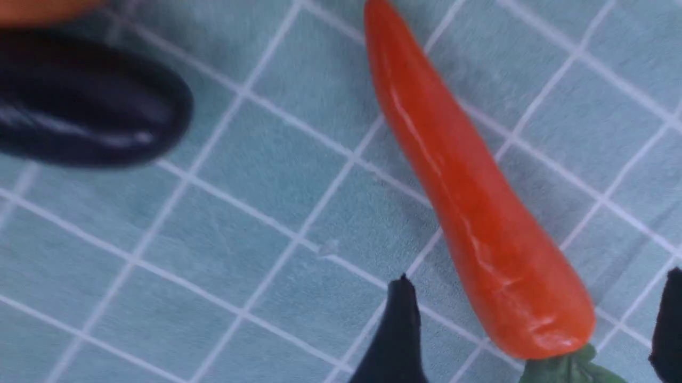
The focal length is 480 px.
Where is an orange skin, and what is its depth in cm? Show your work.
Position in the image: (526, 293)
Opposite edges: (370, 68), (566, 353)
Size in the image = sqrt((566 - 370)^2 + (353 - 68)^2) = 346 px
Physical size: about 11.7 cm
Depth = focal length * physical size / size in the image = 480 * 11.7 / 346 = 16.2 cm
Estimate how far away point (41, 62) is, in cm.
13.2
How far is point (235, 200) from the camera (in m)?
0.18
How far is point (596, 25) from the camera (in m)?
0.18
